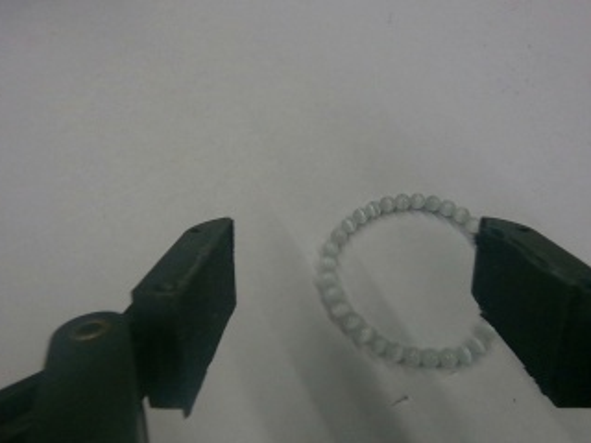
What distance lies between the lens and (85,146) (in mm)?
179

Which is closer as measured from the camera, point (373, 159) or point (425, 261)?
point (425, 261)

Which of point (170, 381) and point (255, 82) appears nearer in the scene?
point (170, 381)

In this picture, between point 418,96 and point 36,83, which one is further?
point 36,83

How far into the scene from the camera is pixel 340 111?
17.4cm

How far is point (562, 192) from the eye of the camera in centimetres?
14.8

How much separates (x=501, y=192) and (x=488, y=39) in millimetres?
84

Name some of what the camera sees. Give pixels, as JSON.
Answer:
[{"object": "bead bracelet", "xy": [390, 277]}]

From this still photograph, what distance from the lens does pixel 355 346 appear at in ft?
0.432

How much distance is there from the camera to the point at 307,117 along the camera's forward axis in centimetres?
17.4

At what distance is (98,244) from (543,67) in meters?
0.205

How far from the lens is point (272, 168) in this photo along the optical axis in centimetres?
16.5

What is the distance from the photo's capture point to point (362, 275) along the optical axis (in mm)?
141

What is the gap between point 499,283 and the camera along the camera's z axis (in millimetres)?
85

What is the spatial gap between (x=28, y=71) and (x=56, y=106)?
0.030 m

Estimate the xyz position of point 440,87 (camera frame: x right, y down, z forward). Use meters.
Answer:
(0.065, -0.060, 0.175)

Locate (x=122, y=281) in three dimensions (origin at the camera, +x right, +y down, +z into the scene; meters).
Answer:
(-0.062, 0.022, 0.149)
